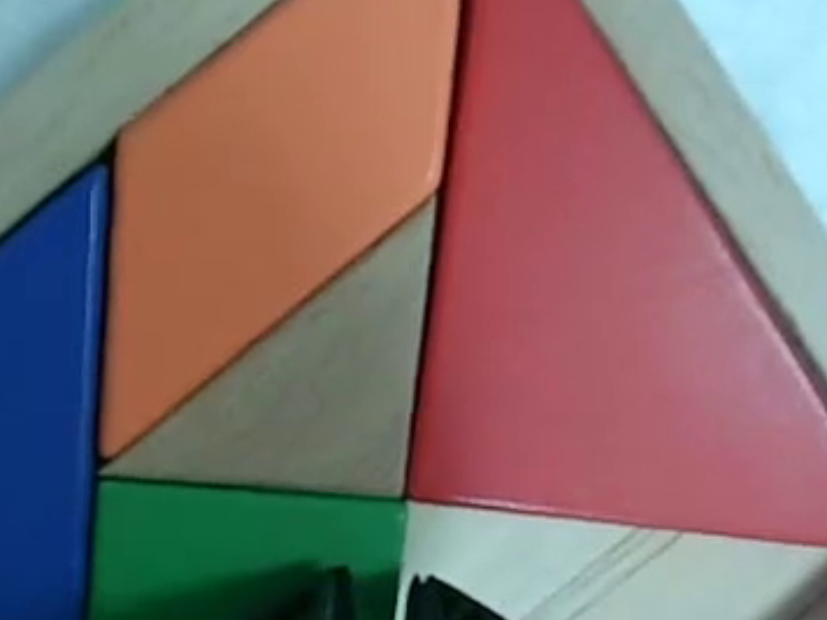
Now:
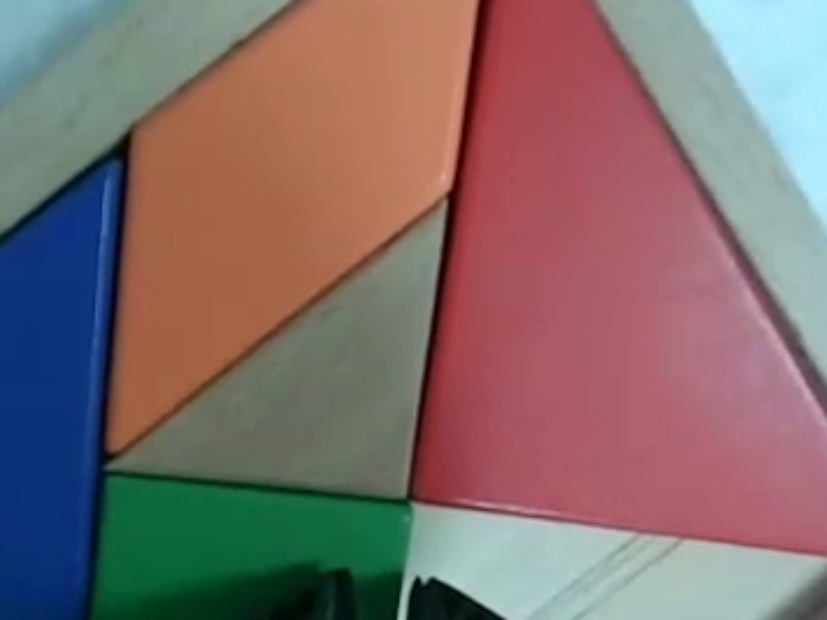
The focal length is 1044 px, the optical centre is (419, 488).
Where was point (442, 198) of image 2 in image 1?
[430, 195]
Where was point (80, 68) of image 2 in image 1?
[65, 74]
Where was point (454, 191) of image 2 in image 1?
[442, 188]
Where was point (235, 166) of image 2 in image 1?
[223, 167]
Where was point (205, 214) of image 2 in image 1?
[194, 217]
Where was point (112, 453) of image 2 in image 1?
[106, 458]
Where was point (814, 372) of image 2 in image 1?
[810, 362]
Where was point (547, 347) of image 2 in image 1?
[540, 342]
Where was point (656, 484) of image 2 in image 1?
[653, 477]
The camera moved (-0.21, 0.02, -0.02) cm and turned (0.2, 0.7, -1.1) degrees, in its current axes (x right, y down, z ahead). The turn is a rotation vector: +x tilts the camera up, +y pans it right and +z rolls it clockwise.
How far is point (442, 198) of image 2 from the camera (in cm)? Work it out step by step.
In image 1: (430, 195)
Lens distortion: small
Corrected for the turn = (430, 195) rotated by (-0.2, -0.7, 1.1) degrees = (423, 199)
Parallax in x = 423 − 442 = -19 px
Pixels from centre = 423 − 419 = 4 px
Depth = (focal length × move right − pixels from centre × move ahead) ÷ parallax = (1044 × (-0.21) − 4 × (-0.02)) ÷ (-19) = (-219.24 − (-0.08)) ÷ (-19) = -219.16 ÷ (-19) = 11.5 cm
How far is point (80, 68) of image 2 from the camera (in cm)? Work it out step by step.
In image 1: (65, 74)
Lens distortion: small
Corrected for the turn = (65, 74) rotated by (-0.2, -0.7, 1.1) degrees = (59, 70)
Parallax in x = 59 − 80 = -21 px
Pixels from centre = 59 − 419 = -360 px
Depth = (focal length × move right − pixels from centre × move ahead) ÷ parallax = (1044 × (-0.21) − (-360) × (-0.02)) ÷ (-21) = (-219.24 − 7.2) ÷ (-21) = -226.44 ÷ (-21) = 10.8 cm
